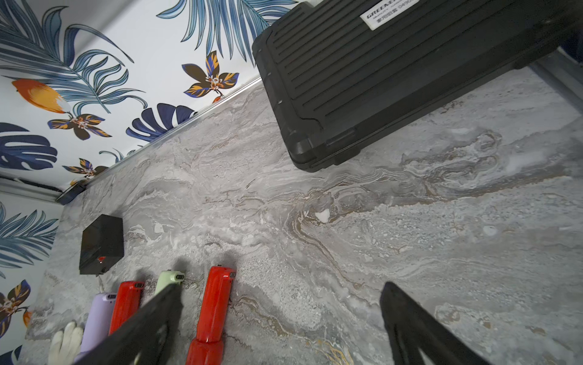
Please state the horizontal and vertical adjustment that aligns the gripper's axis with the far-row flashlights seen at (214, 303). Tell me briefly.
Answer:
It's 9.8 cm left and 18.9 cm down.
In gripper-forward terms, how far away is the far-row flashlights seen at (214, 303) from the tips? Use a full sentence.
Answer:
Along where the gripper points, the separation between its tips and the far-row flashlights seen at (214, 303) is 12.3 cm.
